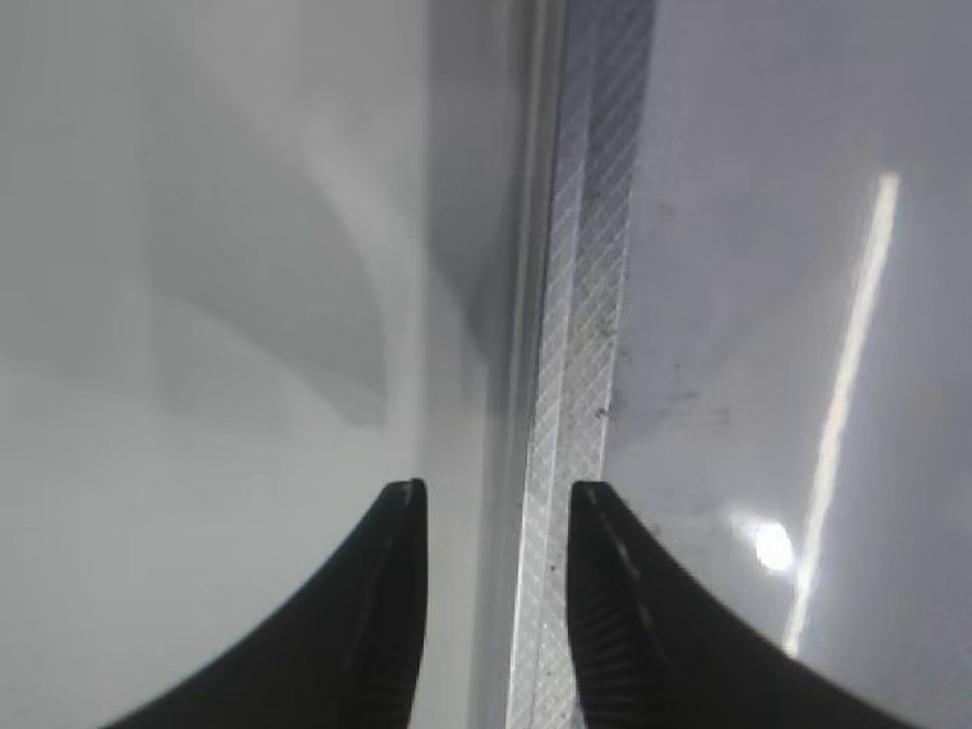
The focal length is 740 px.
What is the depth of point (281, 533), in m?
0.134
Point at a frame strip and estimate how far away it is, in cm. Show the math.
Pixel: (583, 304)
Endpoints: (540, 361), (612, 367)
Apparent size = √((612 − 540)² + (367 − 361)²) = 72 px
Physical size ≈ 1.3 cm
Distance from the camera = focal length × physical size / apparent size = 740 × 1.3 / 72 = 13.4 cm
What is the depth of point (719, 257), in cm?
13.3
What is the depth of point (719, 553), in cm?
15.6
